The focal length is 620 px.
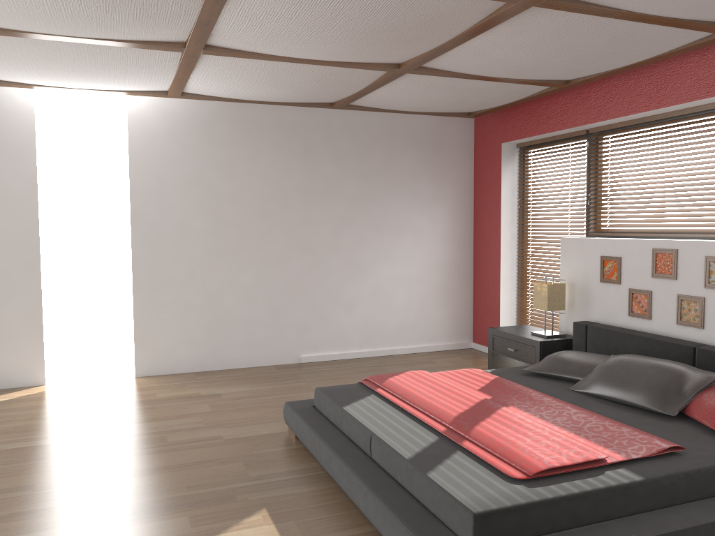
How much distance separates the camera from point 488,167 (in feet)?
20.5

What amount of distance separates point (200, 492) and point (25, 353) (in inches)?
112

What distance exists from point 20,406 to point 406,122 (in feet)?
13.7

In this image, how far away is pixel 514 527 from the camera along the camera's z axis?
2189 mm

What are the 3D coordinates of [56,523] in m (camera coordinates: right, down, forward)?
(-1.32, 1.13, 2.73)

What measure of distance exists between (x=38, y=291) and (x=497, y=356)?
388 centimetres

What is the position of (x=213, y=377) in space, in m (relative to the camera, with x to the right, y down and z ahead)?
(-1.25, 0.95, 5.36)

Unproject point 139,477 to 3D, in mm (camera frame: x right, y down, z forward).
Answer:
(-1141, 1093, 3237)

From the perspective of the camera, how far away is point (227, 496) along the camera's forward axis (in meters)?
3.00

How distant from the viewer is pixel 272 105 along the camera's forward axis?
569 centimetres

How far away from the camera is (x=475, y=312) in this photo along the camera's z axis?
6.56 metres

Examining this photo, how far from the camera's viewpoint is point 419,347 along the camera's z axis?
251 inches

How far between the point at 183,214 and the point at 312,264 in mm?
1276

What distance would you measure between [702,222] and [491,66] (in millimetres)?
1815

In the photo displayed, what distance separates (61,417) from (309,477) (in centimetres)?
207

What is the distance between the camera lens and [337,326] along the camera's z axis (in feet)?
19.8

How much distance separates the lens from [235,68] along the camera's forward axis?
4.11 metres

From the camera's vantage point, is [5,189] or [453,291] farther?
[453,291]

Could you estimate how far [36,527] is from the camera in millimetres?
2692

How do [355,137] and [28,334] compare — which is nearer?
[28,334]

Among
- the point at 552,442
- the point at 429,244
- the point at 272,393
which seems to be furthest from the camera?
the point at 429,244

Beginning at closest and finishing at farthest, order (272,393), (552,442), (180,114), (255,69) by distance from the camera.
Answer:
(552,442), (255,69), (272,393), (180,114)

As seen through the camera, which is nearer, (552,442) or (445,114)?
(552,442)
